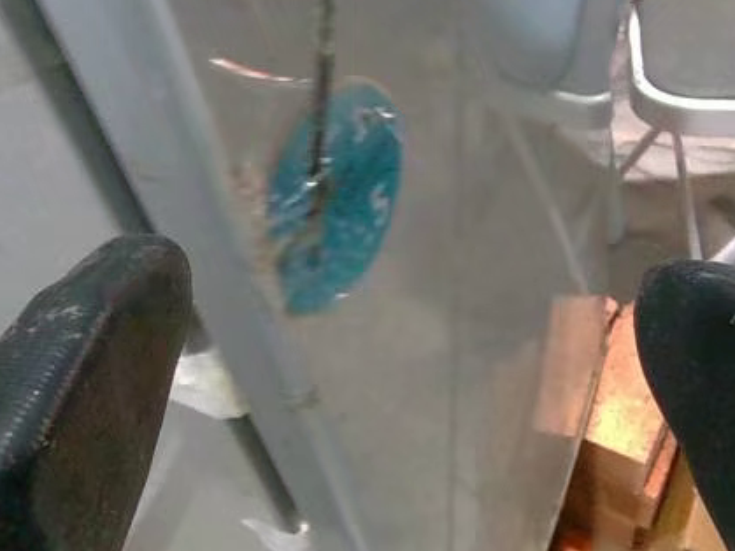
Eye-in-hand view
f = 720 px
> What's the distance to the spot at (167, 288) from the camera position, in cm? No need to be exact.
9 cm
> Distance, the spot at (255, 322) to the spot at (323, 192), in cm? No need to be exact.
4 cm
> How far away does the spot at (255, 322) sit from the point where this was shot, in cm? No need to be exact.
21 cm
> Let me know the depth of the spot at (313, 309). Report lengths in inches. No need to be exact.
9 in
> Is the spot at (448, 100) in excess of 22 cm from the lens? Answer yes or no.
Yes
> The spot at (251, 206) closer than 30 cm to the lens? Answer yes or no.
Yes
